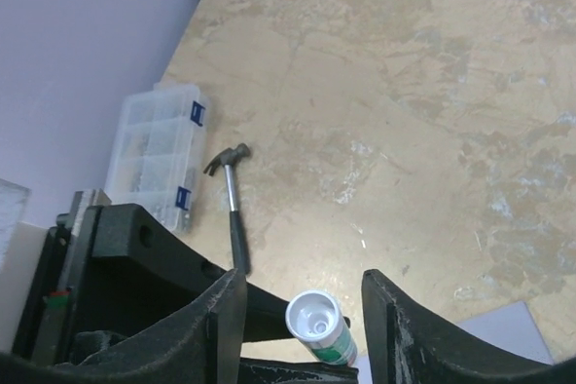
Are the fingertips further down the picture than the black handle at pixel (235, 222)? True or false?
true
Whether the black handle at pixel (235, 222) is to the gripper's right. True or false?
false
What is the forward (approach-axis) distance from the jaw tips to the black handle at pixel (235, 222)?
28.2 centimeters
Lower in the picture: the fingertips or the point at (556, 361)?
the point at (556, 361)
